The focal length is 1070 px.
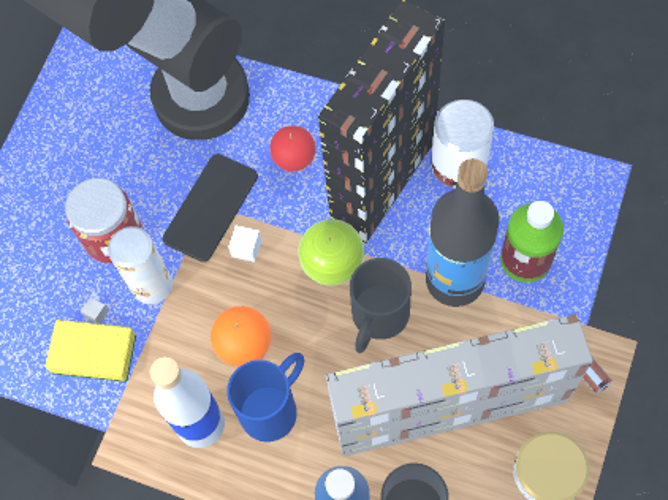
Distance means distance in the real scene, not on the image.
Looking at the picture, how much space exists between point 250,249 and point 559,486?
0.479 meters

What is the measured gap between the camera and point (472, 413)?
4.052 feet

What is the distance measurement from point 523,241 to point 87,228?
0.528 m

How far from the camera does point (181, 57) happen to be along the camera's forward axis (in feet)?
4.252

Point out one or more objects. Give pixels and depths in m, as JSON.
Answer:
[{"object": "box", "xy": [382, 119], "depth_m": 1.166}, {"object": "cube", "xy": [244, 244], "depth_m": 1.366}, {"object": "jar", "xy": [98, 215], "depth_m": 1.314}]

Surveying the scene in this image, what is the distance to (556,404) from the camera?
4.247 feet

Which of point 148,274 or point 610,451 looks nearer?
point 148,274

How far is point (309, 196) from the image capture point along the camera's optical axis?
1.424m

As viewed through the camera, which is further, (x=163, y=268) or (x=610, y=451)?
(x=610, y=451)

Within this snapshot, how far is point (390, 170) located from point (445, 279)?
0.151 metres

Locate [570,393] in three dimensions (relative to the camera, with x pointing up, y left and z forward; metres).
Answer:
(-0.169, -0.280, 1.257)

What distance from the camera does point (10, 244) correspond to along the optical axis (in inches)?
55.78

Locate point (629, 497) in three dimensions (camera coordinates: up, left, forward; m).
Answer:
(-0.490, -0.584, 2.095)

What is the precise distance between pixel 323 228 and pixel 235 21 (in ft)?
0.908

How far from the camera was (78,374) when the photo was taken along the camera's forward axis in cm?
132.6

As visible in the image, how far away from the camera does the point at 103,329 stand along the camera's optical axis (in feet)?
4.368

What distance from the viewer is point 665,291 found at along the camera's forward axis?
2.258 meters
